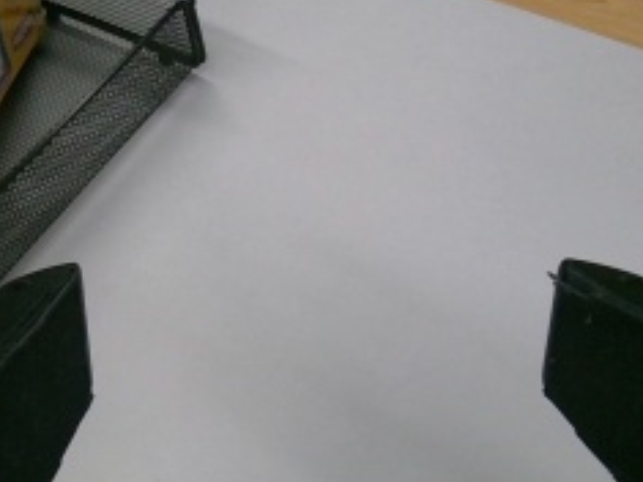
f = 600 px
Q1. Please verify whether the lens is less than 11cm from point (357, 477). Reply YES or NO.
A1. NO.

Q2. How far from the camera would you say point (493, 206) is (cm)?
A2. 32.1cm.

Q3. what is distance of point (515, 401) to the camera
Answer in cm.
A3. 27.1cm.

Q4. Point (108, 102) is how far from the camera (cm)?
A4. 30.5cm.

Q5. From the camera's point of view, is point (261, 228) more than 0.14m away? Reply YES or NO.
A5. YES.

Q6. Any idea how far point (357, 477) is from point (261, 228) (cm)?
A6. 13.3cm.

